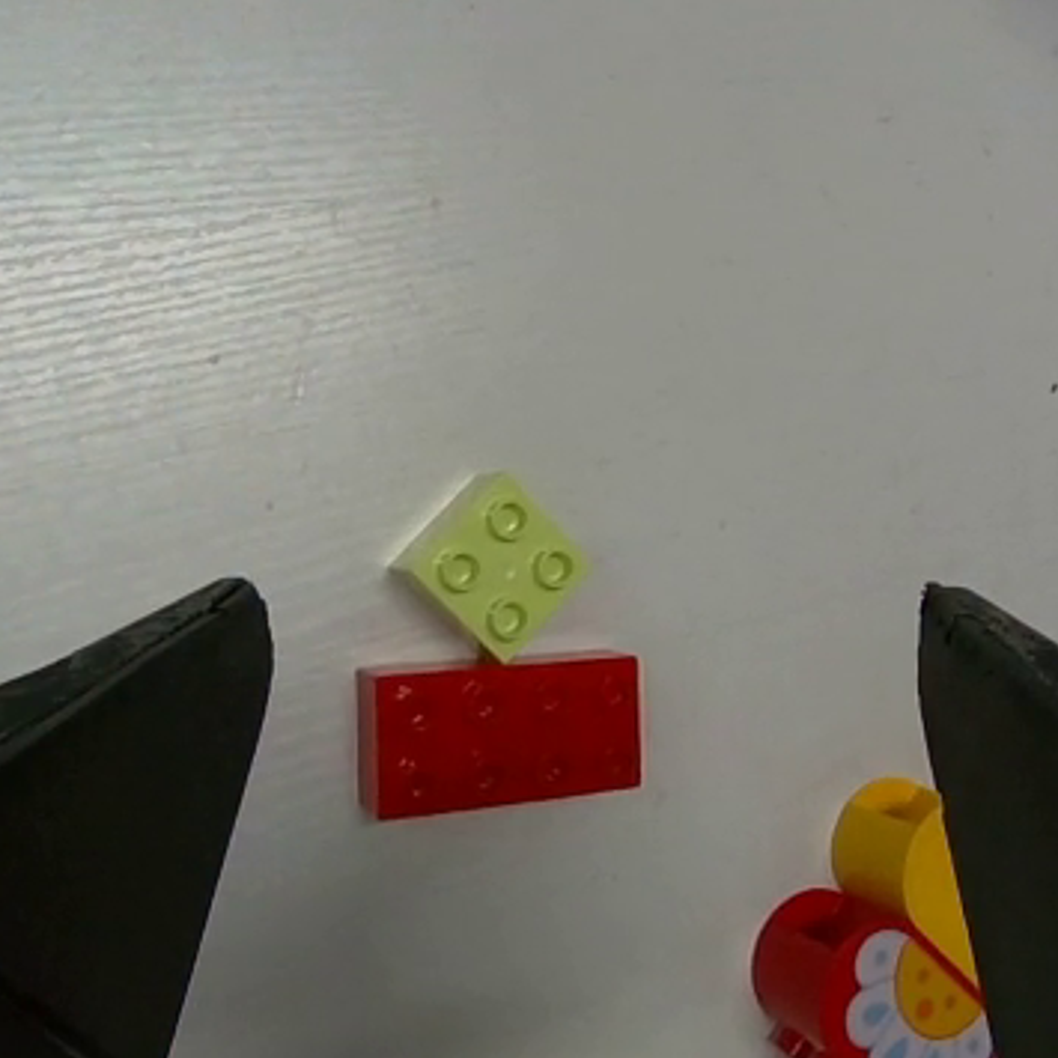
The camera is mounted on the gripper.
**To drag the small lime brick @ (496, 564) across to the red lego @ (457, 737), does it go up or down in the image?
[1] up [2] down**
[2]

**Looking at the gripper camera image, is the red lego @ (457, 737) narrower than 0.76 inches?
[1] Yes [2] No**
[2]

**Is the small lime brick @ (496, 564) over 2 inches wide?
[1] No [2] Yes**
[1]

